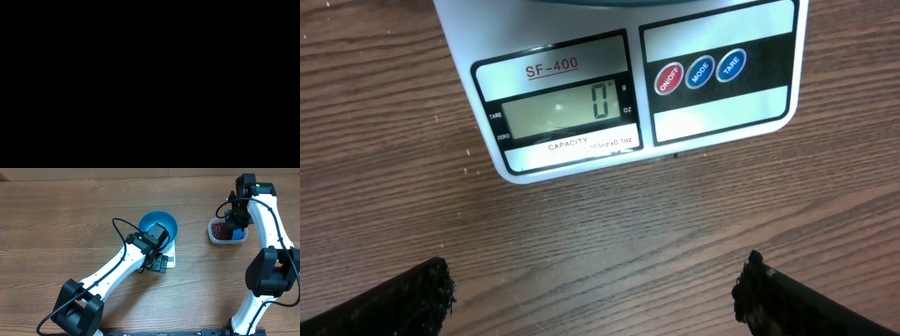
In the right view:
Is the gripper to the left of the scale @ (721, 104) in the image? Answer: yes
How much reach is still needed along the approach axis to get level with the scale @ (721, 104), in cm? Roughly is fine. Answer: 7 centimeters
